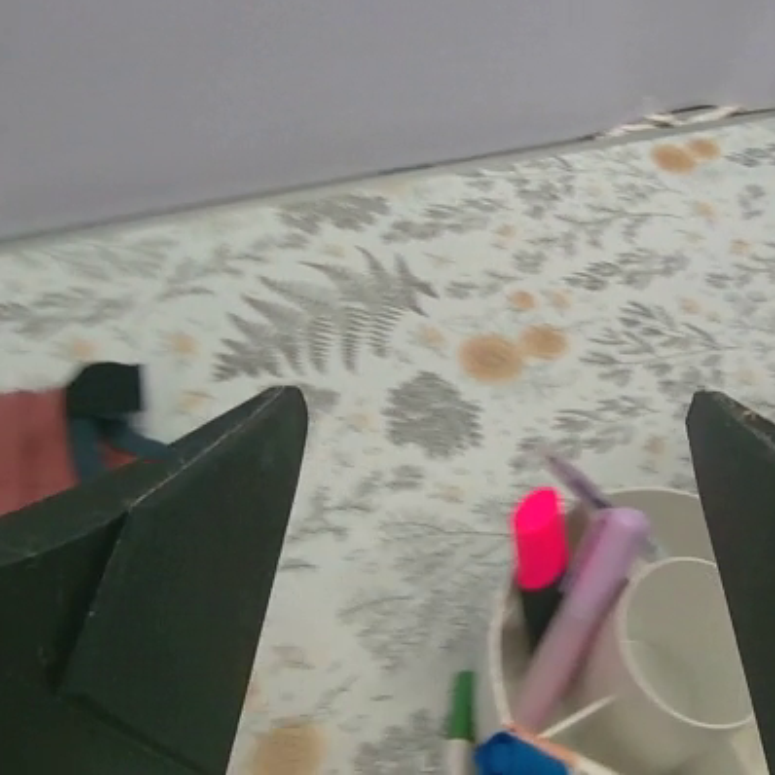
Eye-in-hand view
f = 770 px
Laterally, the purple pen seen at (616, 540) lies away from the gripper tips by 4.6 centimetres right.
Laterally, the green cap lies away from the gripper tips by 1.8 centimetres left.
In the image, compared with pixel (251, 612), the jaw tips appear higher.
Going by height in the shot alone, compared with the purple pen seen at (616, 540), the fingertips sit higher.
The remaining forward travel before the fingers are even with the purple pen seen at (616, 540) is 4.2 centimetres.
